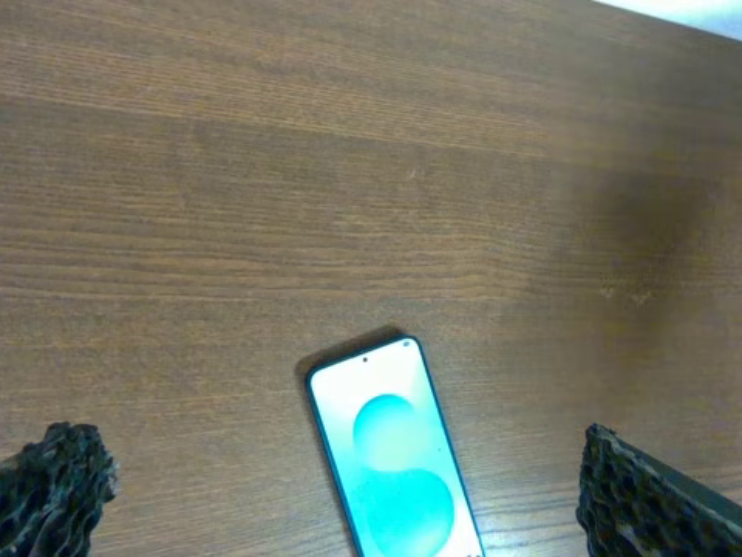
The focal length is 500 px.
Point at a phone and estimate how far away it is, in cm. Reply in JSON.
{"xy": [388, 447], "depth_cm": 29.6}
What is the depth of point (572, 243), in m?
0.380
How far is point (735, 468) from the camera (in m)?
0.412
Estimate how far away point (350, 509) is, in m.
0.286
